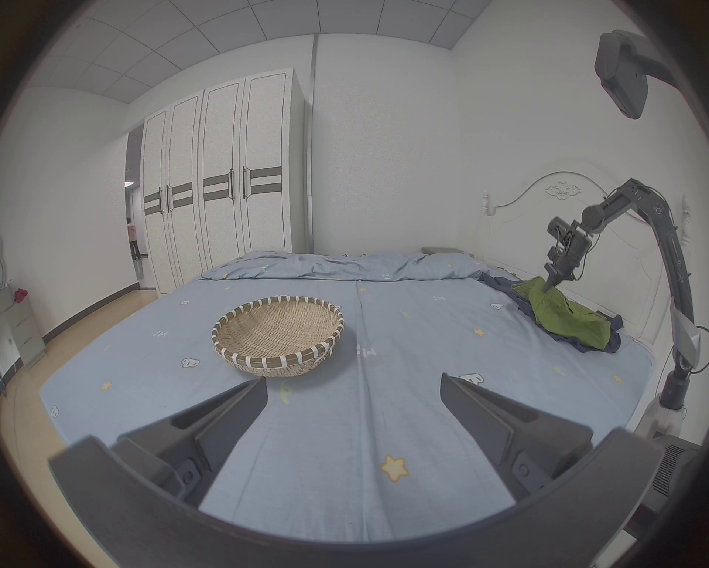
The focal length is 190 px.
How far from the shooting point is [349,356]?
0.396 meters

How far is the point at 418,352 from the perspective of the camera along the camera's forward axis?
16.01 inches

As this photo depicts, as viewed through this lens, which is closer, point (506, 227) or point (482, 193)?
point (506, 227)

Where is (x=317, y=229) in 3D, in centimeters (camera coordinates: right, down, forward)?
(-36.4, -55.0, 185.2)

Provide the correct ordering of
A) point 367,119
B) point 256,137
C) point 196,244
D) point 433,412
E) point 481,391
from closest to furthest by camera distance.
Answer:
point 481,391, point 433,412, point 256,137, point 196,244, point 367,119

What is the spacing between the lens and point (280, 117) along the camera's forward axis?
3.463ft

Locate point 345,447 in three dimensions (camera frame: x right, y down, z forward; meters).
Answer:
(-0.012, 0.220, 0.211)

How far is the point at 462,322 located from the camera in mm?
529

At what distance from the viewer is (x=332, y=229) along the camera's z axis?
1.860m

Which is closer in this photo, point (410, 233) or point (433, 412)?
point (433, 412)

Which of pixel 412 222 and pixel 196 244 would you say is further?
pixel 412 222

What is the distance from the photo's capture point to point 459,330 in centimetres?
48.5

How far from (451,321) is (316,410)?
448mm

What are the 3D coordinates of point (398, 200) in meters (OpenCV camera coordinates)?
(0.448, -0.837, 1.792)

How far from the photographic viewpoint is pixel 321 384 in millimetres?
321

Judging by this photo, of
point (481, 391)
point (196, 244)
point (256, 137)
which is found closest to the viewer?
point (481, 391)

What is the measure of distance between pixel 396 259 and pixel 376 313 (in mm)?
542

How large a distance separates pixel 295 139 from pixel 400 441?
1825mm

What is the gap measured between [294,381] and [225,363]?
0.170 metres

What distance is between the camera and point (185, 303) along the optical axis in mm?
615

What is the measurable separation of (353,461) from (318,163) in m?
2.035

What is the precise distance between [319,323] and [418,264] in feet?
2.314

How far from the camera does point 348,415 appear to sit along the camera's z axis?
0.262 metres
